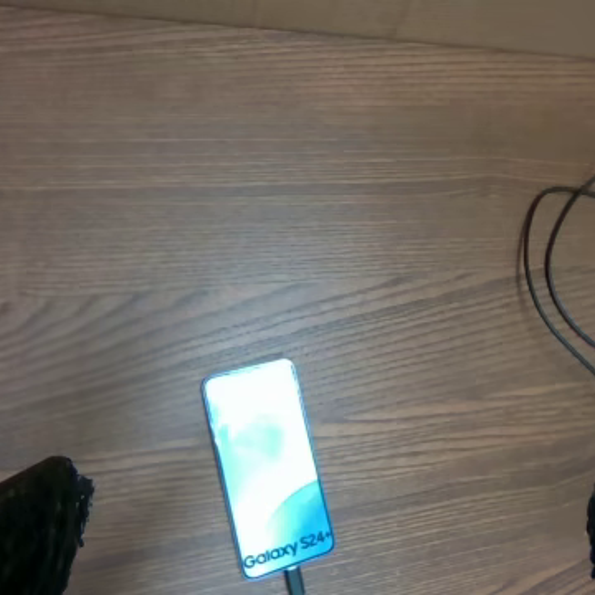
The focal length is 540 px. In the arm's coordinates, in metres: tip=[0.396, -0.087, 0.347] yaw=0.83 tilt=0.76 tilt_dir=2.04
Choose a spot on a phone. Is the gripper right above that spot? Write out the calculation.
Phone: pixel (253, 402)
Where the gripper would land: (198, 444)
Offset right in the image ~ 0.040 m
Offset up in the image ~ 0.034 m
Image right, in the arm's axes = (cos(yaw), sin(yaw)) = (cos(0.83), sin(0.83)) = (0.675, 0.738)
Image up, in the arm's axes = (-sin(yaw), cos(yaw)) = (-0.738, 0.675)
Move = offset right * image right + offset up * image up = 0.040 * (0.675, 0.738) + 0.034 * (-0.738, 0.675) = (0.002, 0.052) m
Goal = tip + move = (0.396, -0.087) + (0.002, 0.052) = (0.398, -0.035) m
Length of the move = sqrt(0.002**2 + 0.052**2) = 0.052 m
Lined up (within 0.02 m)? 0.052 >= 0.02, so no
